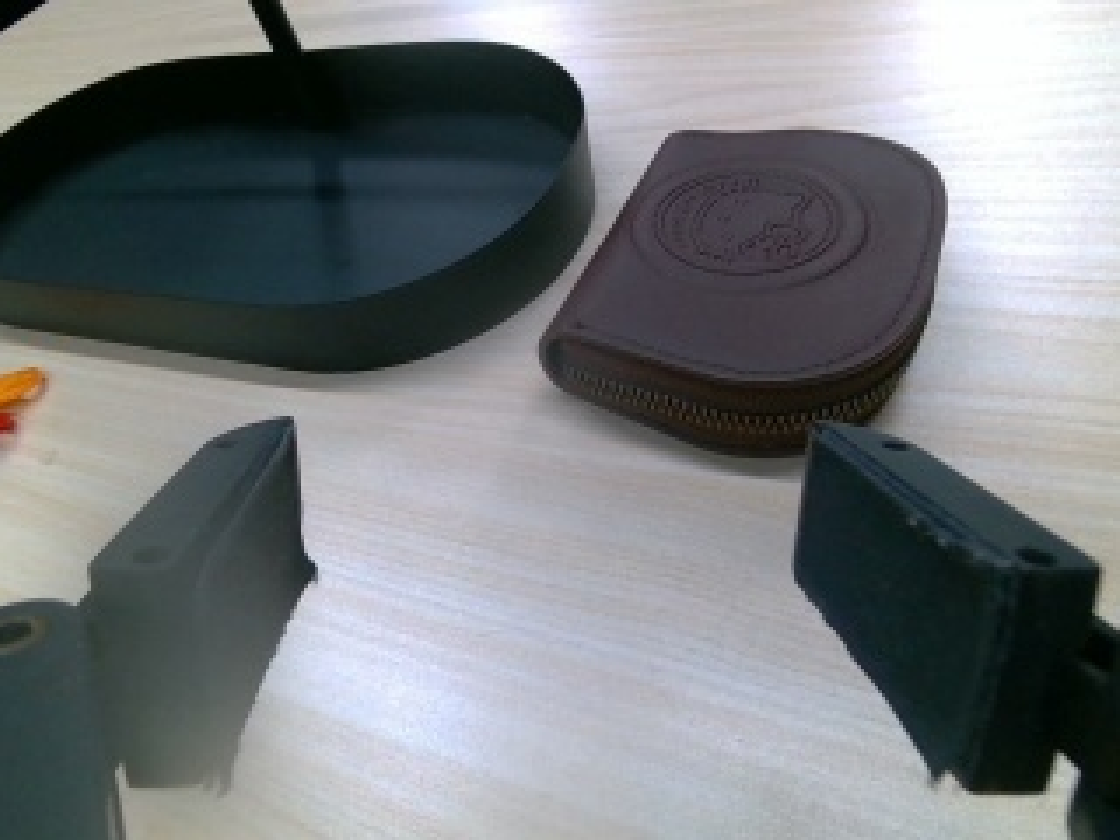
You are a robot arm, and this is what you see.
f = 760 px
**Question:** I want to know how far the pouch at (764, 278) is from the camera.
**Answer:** Looking through the camera, the pouch at (764, 278) is about 7.4 inches away.

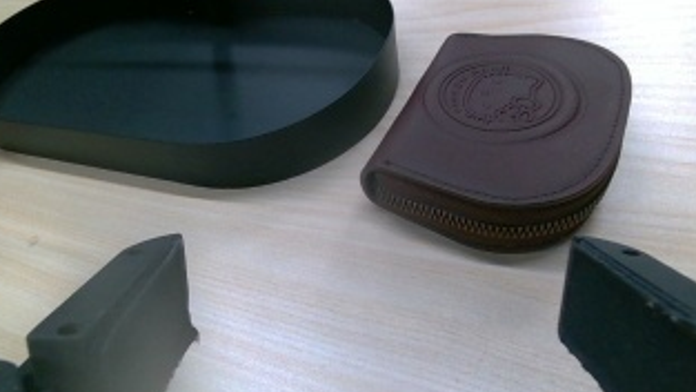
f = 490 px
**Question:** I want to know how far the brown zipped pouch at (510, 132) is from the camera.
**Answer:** Looking through the camera, the brown zipped pouch at (510, 132) is about 7.2 inches away.

